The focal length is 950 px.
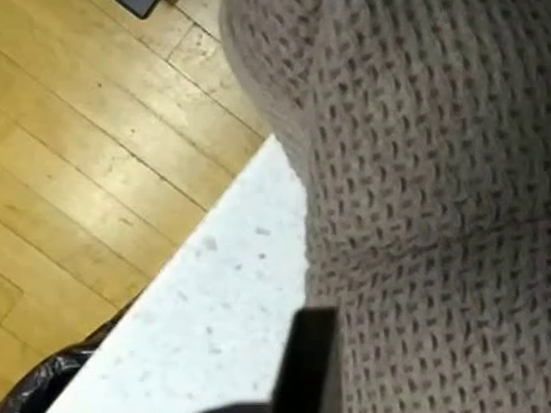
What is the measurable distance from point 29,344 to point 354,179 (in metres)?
1.113

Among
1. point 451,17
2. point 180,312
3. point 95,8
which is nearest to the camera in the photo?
point 451,17

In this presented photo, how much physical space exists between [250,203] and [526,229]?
0.284ft

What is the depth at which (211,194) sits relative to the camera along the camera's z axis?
1.168m

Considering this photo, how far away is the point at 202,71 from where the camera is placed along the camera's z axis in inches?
44.37

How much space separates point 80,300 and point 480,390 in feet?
3.532

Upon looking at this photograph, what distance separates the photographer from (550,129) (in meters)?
0.197

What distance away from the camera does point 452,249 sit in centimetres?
20.0

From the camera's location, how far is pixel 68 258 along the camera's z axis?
1.216 metres

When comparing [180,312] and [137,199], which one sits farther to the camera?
[137,199]

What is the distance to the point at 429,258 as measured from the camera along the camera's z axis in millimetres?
202

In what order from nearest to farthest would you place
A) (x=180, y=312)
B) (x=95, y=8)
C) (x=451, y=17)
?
1. (x=451, y=17)
2. (x=180, y=312)
3. (x=95, y=8)

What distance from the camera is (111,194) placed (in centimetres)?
118.5

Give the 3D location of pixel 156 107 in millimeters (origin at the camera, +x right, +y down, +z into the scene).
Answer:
(-134, -115, 1147)

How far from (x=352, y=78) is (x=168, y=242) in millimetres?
1005

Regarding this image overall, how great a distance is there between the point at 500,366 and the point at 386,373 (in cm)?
2.7

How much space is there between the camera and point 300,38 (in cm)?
21.6

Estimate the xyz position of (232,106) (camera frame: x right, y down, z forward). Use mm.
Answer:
(-47, -116, 1132)

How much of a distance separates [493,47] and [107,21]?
977mm

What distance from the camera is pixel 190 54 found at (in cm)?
112.3

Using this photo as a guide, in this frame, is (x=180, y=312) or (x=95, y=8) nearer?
(x=180, y=312)

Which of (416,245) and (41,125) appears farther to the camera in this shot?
(41,125)

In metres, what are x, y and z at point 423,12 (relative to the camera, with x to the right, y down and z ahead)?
(0.031, -0.040, 0.194)
